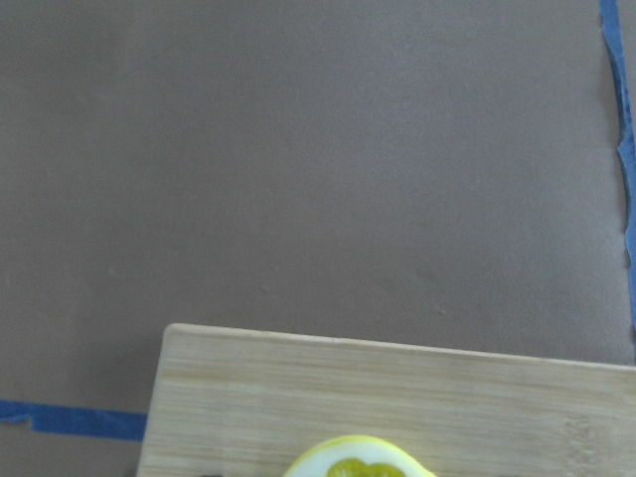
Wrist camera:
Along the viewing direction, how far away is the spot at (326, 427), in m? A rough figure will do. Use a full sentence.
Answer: From the lens, the spot at (326, 427) is about 0.16 m away.
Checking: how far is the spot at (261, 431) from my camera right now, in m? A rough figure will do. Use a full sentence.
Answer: The spot at (261, 431) is at a depth of 0.16 m.
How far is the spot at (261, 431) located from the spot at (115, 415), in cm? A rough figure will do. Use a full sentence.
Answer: The 3D distance between the spot at (261, 431) and the spot at (115, 415) comes to 6 cm.
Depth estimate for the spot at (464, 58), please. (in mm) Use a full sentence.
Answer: From where the picture was taken, the spot at (464, 58) is about 235 mm away.
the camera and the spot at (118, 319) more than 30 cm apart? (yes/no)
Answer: No
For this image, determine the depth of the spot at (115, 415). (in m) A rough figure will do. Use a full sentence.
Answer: Looking through the camera, the spot at (115, 415) is about 0.18 m away.
